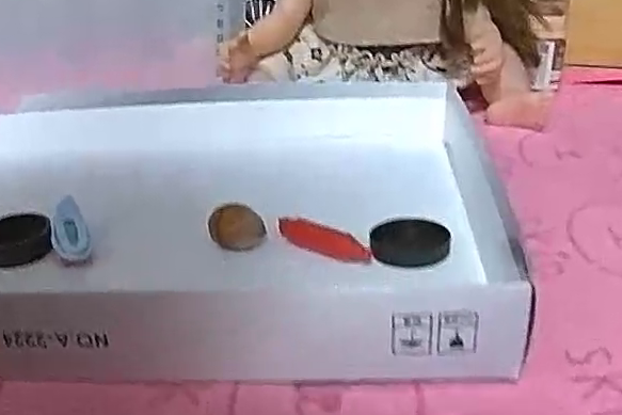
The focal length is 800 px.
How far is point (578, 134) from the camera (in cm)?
46.5
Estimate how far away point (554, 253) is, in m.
0.333
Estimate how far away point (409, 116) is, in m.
0.440
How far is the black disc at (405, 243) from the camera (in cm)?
32.6
